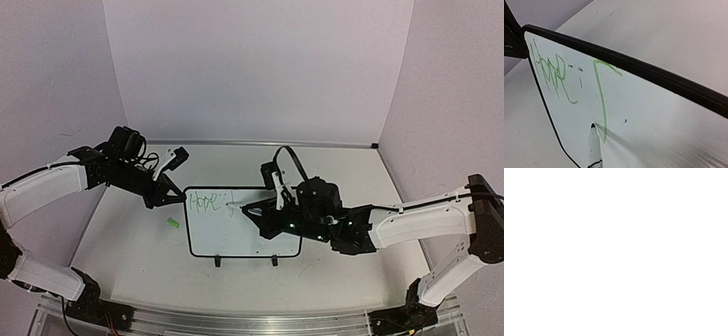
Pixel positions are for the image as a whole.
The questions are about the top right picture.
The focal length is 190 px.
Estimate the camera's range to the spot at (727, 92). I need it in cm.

The depth is 29.0cm.

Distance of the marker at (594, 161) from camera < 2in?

No

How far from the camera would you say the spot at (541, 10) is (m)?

Somewhere near 0.556m.

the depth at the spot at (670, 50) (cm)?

39.0cm.

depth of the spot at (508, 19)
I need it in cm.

Close to 17.3cm.

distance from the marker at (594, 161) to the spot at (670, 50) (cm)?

It comes to 33.4cm.

